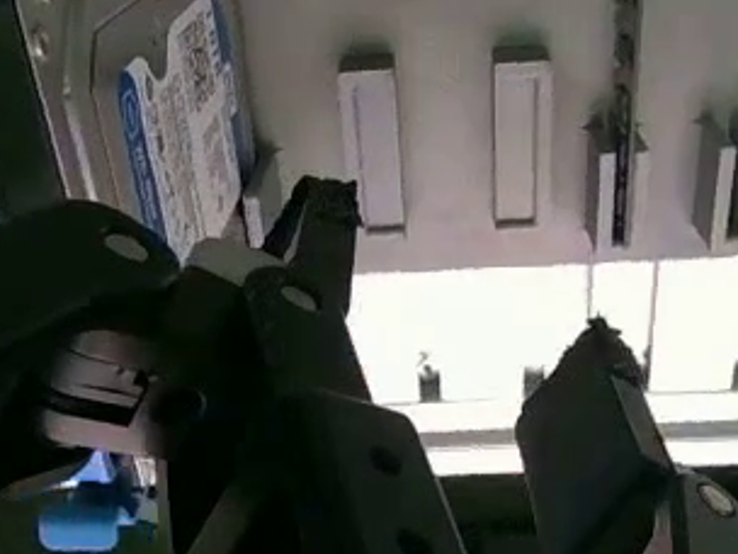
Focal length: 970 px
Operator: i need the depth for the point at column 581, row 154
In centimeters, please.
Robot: About 31.4cm.
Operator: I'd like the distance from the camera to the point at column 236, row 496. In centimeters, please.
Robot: About 9.5cm.
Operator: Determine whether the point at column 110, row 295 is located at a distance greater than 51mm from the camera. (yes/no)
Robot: Yes.
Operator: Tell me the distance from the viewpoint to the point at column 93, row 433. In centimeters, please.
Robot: About 10.2cm.
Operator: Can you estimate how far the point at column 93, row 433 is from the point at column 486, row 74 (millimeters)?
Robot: About 228mm.
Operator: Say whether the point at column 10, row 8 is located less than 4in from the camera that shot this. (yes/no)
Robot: No.
